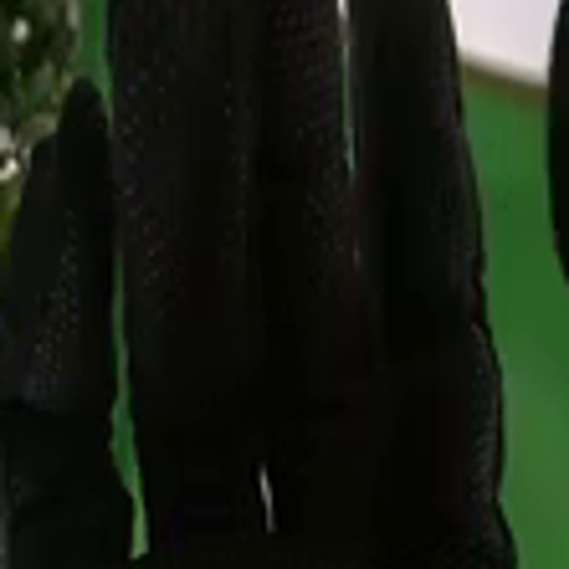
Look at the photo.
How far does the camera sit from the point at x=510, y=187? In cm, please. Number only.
109.9
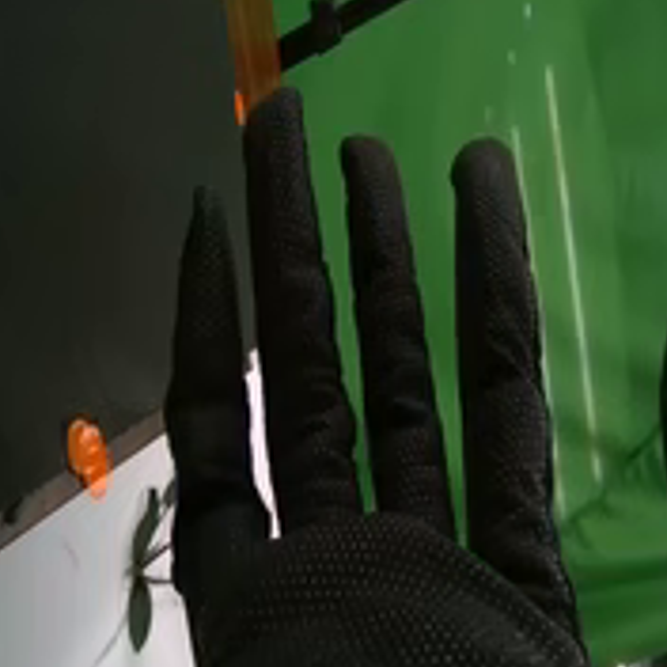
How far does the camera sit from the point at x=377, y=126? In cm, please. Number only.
133.4
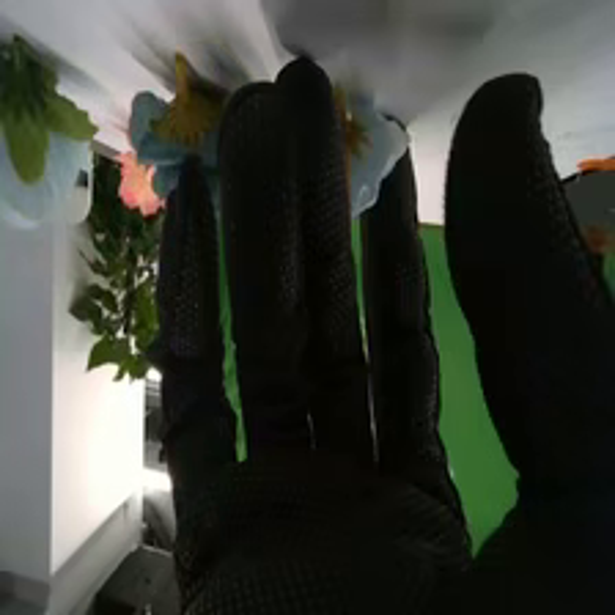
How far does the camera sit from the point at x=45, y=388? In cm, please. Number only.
234.0
